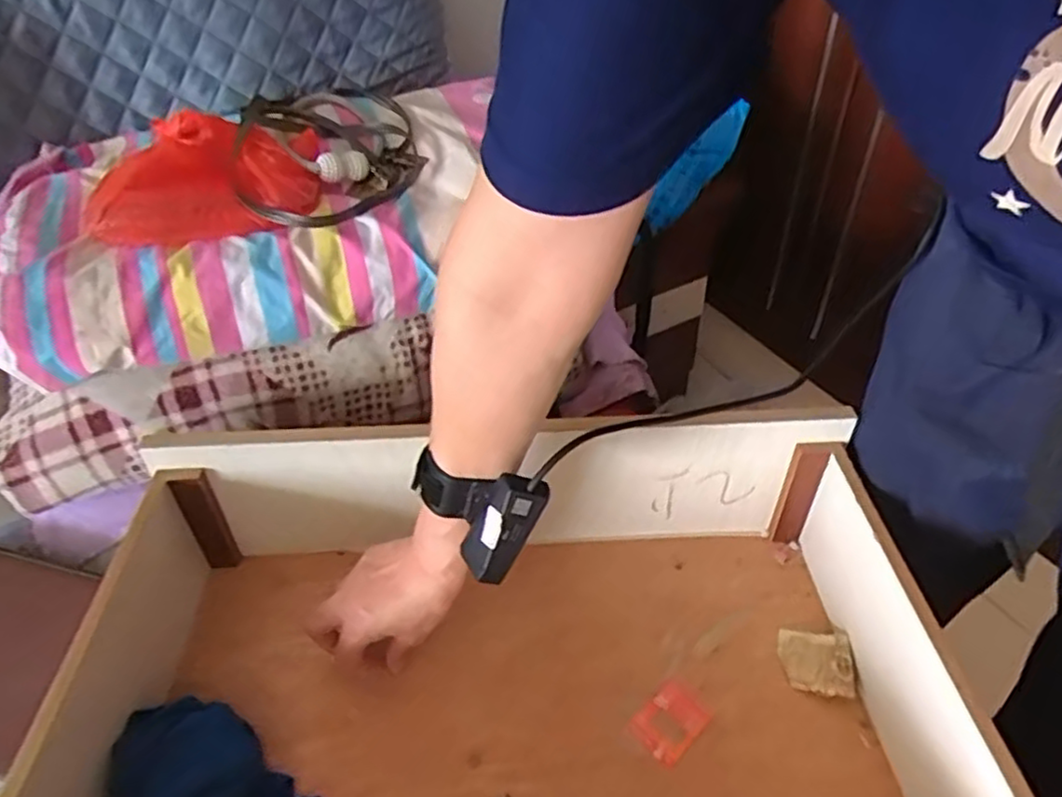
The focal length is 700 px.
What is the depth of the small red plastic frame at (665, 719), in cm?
53.1
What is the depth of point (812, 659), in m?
0.55
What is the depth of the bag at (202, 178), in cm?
64.4
